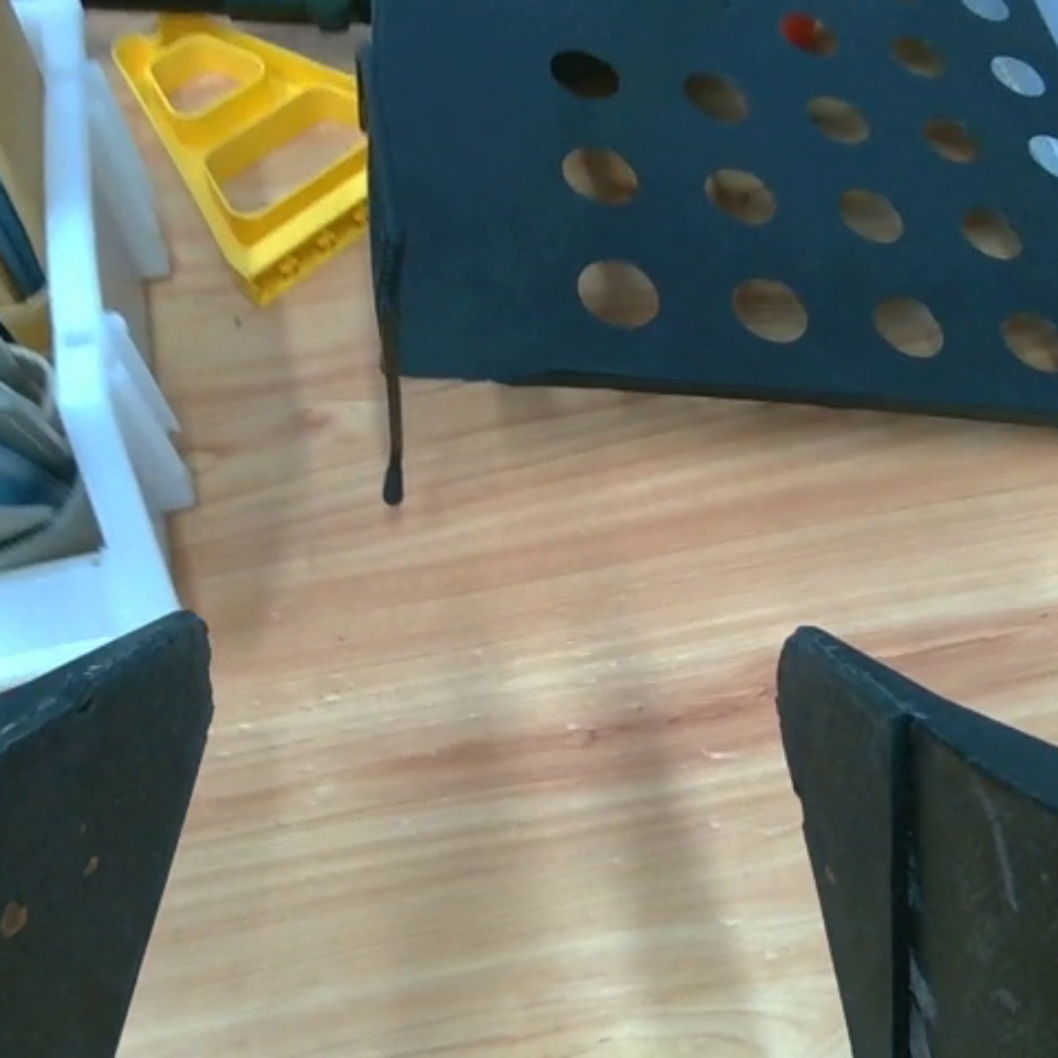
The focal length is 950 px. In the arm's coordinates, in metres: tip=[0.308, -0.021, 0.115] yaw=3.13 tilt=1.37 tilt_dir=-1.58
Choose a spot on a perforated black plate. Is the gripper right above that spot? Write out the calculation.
Perforated black plate: pixel (913, 265)
Where the gripper would land: (506, 787)
Error right in the picture ≈ 0.119 m
Error up in the picture ≈ 0.144 m
Picture right, in the arm's axes = (cos(yaw), sin(yaw)) = (cos(3.13), sin(3.13)) = (-1.000, 0.012)
Picture up, in the arm's axes = (-sin(yaw), cos(yaw)) = (-0.012, -1.000)
Move = error right × picture right + error up × picture up = 0.119 × (-1.000, 0.012) + 0.144 × (-0.012, -1.000) = (-0.121, -0.143) m
Goal = tip + move = (0.308, -0.021) + (-0.121, -0.143) = (0.187, -0.164) m
Length of the move = √((-0.121)² + (-0.143)²) = 0.187 m
Lined up (within 0.02 m)? 0.187 ≥ 0.02, so no
